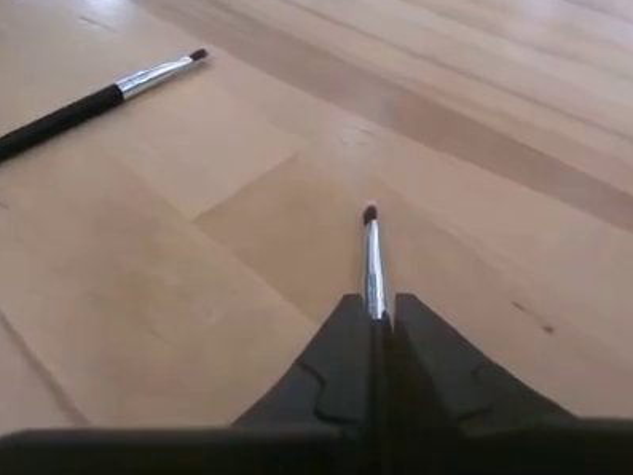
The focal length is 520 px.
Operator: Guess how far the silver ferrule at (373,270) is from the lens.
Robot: about 11.0 cm
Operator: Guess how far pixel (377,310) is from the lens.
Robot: about 10.2 cm
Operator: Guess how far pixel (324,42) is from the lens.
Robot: about 17.1 cm
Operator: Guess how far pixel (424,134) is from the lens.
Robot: about 14.1 cm
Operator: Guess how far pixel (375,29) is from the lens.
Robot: about 17.8 cm
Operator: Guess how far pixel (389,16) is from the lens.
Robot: about 18.5 cm
